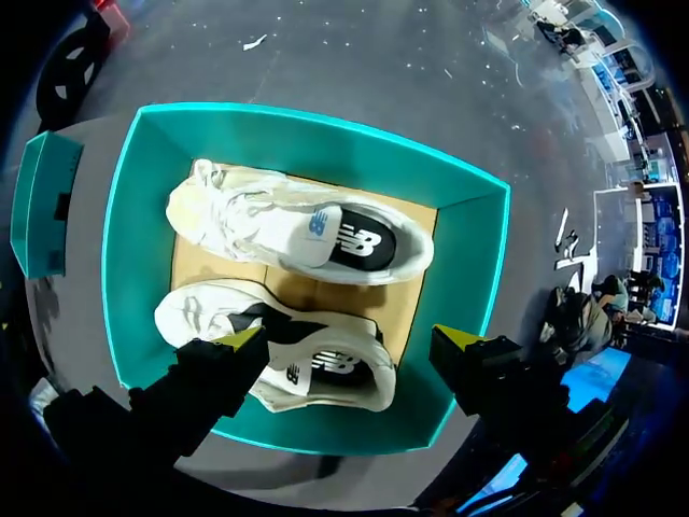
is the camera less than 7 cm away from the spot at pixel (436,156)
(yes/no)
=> no
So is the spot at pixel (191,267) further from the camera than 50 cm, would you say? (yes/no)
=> no
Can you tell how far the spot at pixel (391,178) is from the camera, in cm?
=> 23.0 cm
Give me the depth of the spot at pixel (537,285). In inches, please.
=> 14.7 in
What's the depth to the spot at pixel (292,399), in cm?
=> 17.3 cm
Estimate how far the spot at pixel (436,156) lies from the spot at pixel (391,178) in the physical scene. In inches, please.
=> 2.9 in
